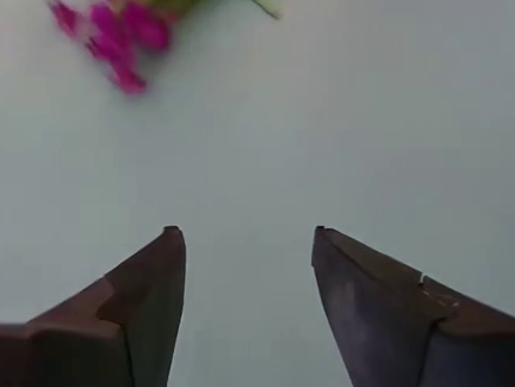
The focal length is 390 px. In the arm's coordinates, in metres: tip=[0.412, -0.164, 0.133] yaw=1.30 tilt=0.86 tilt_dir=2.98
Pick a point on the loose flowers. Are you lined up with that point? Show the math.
Loose flowers: at (118, 30)
Going straight down, the gripper lands at: (265, 316)
Error right in the picture ≈ -0.099 m
Error up in the picture ≈ 0.206 m
Picture right, in the arm's axes = (cos(yaw), sin(yaw)) = (cos(1.30), sin(1.30)) = (0.267, 0.964)
Picture up, in the arm's axes = (-sin(yaw), cos(yaw)) = (-0.964, 0.267)
Move = error right × picture right + error up × picture up = -0.099 × (0.267, 0.964) + 0.206 × (-0.964, 0.267) = (-0.225, -0.040) m
Target = tip + move = (0.412, -0.164) + (-0.225, -0.040) = (0.187, -0.204) m
Length of the move = √((-0.225)² + (-0.040)²) = 0.229 m
Lined up (within 0.02 m)? 0.229 ≥ 0.02, so no
